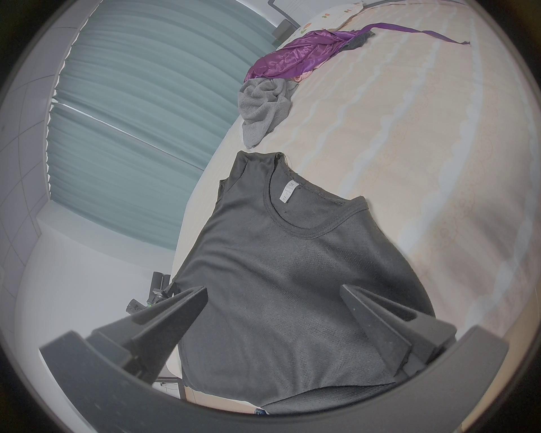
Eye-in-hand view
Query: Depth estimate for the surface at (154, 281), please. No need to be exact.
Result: Approximately 172 centimeters.
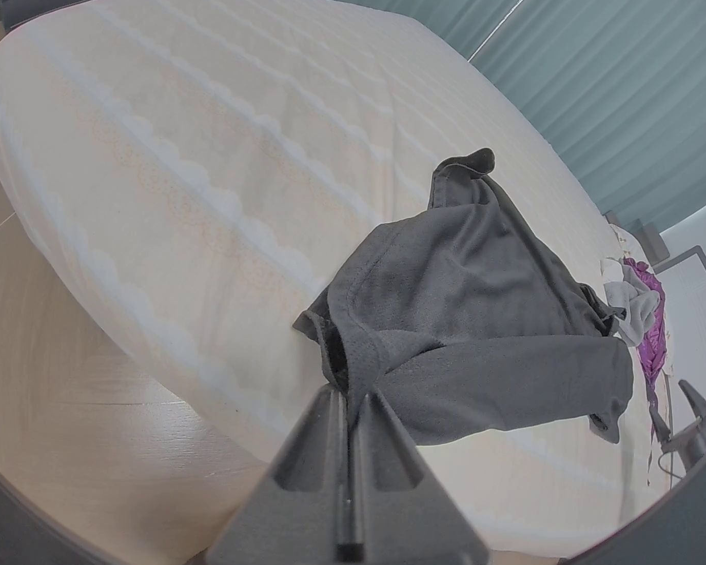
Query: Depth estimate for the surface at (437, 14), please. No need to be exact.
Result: Approximately 98 centimeters.
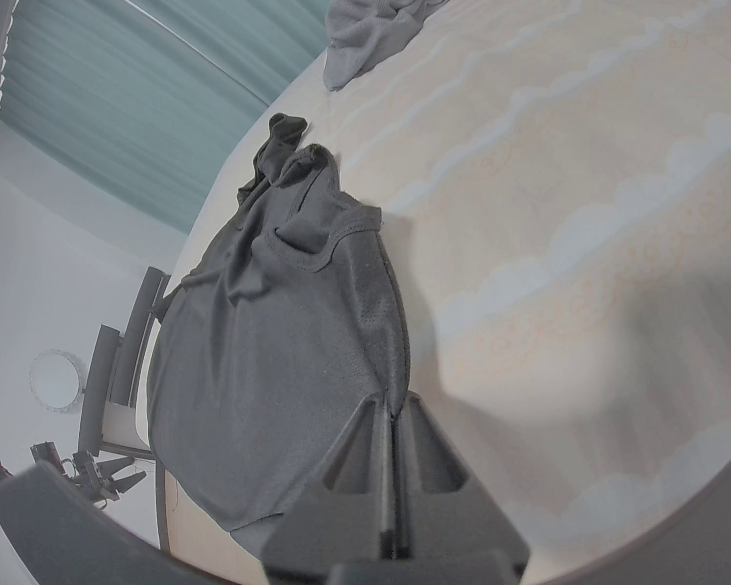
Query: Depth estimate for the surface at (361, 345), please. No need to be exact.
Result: Approximately 11 centimeters.
